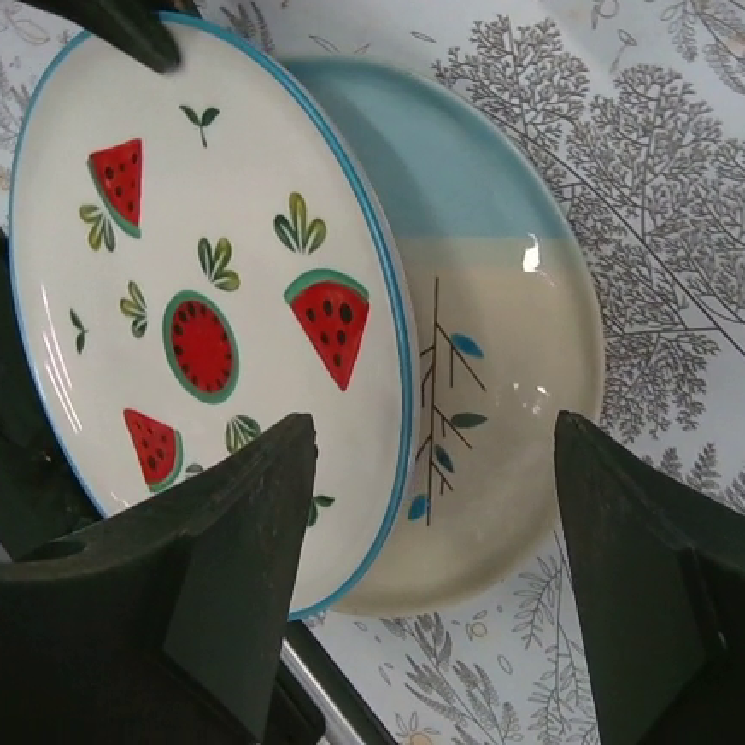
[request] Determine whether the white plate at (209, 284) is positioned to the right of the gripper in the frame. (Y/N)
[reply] N.
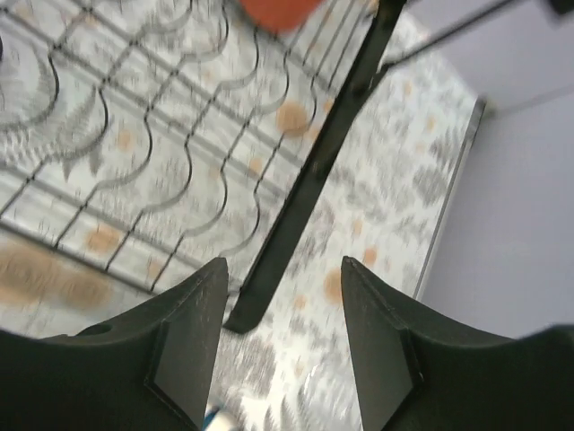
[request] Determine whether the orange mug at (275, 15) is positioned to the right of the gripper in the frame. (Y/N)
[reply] N.
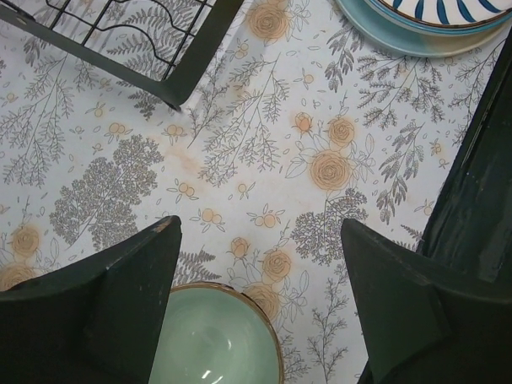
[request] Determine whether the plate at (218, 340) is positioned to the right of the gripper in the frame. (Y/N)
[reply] N.
